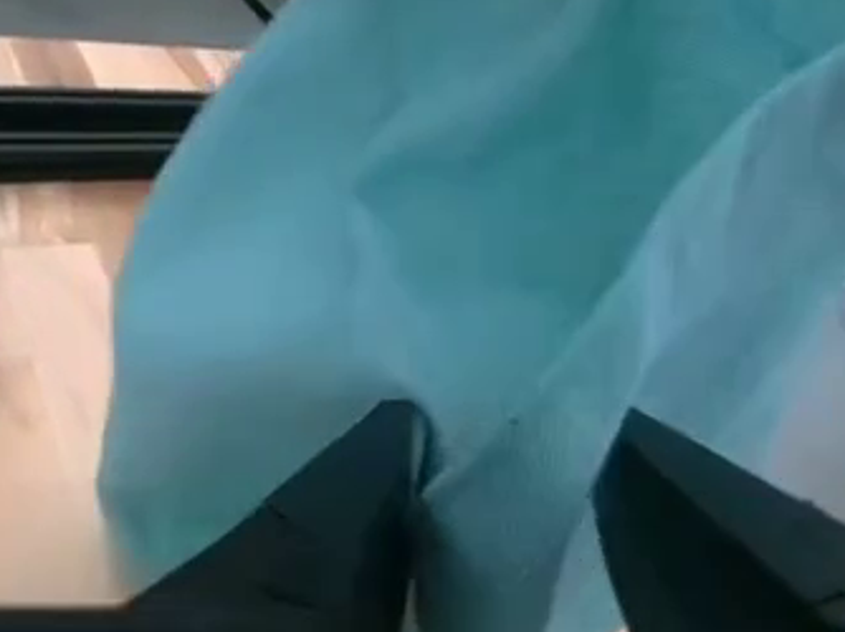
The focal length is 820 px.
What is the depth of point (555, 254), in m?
0.14
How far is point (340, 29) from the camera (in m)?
0.15
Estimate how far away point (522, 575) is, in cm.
9.1
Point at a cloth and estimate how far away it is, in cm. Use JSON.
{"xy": [527, 183], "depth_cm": 14.5}
